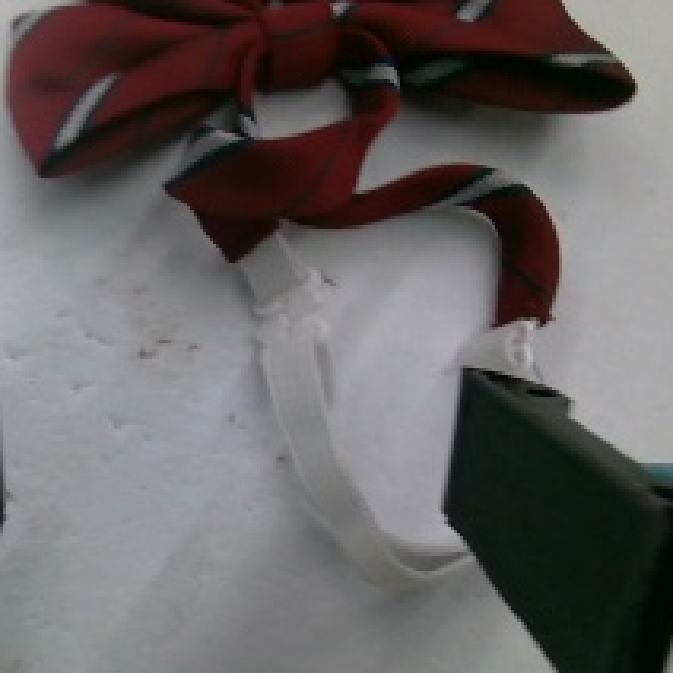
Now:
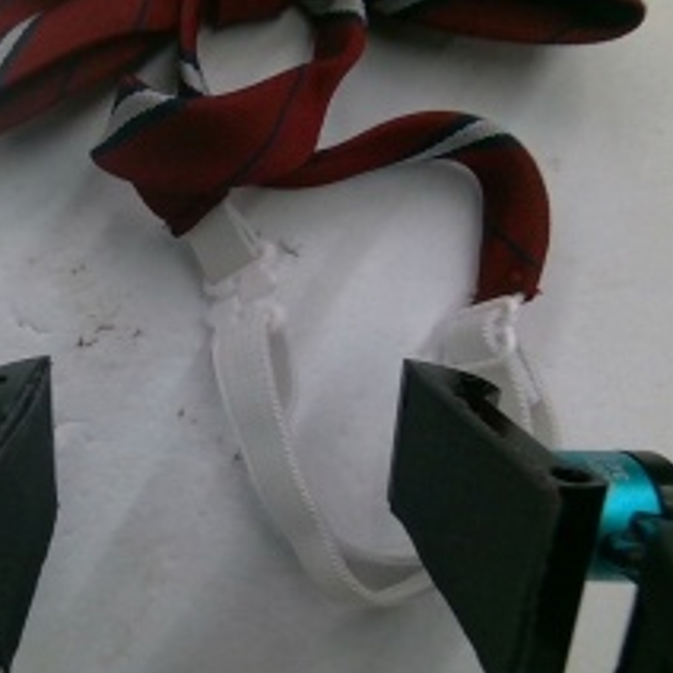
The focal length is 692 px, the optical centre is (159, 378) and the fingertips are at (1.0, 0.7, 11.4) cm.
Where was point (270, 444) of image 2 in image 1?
[319, 444]
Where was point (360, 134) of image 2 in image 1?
[393, 182]
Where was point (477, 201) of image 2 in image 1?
[495, 244]
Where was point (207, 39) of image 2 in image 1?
[260, 100]
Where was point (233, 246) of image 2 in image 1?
[282, 270]
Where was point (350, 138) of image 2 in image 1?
[385, 184]
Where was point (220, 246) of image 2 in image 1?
[270, 271]
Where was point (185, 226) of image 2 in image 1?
[238, 254]
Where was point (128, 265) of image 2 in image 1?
[186, 287]
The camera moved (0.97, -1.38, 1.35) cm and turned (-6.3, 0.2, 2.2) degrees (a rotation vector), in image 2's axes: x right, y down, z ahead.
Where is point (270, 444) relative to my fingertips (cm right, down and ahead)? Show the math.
In image 1: (319, 444)
Lens distortion: small
Without the rotation = (319, 444) rotated by (6.3, -0.2, -2.2) degrees = (317, 362)
Shift in y = 362 - 444 = -82 px
Pixels from centre = 362 - 378 = -16 px
Depth = (focal length × move down - pixels from centre × move ahead) / shift = (692 × (-1.38) - (-16) × 1.35) / (-82) = (-954.96 - (-21.6)) / (-82) = -933.36 / (-82) = 11.4 cm
Right of the camera = (x - centre x) × depth / focal length = (270 - 159) × 11.4 / 692 = 1.8 cm
Down from the camera = (y - centre y) × depth / focal length = (444 - 378) × 11.4 / 692 = 1.1 cm
Offset = (right, down, depth) - fingertips = (1.8, 1.1, 11.4) - (1.0, 0.7, 11.4) = (0.8, 0.4, 0.0) cm
Between the fingers? yes
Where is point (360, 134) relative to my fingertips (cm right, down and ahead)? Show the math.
In image 1: (393, 182)
Lens distortion: small
Without the rotation = (393, 182) rotated by (6.3, -0.2, -2.2) degrees = (390, 88)
Shift in y = 88 - 134 = -46 px
Pixels from centre = 88 - 378 = -290 px
Depth = (focal length × move down - pixels from centre × move ahead) / shift = (692 × (-1.38) - (-290) × 1.35) / (-46) = (-954.96 - (-391.5)) / (-46) = -563.46 / (-46) = 12.2 cm
Right of the camera = (x - centre x) × depth / focal length = (360 - 159) × 12.2 / 692 = 3.5 cm
Down from the camera = (y - centre y) × depth / focal length = (134 - 378) × 12.2 / 692 = -4.3 cm
Offset = (right, down, depth) - fingertips = (3.5, -4.3, 12.2) - (1.0, 0.7, 11.4) = (2.5, -5.0, 0.8) cm
Between the fingers? no
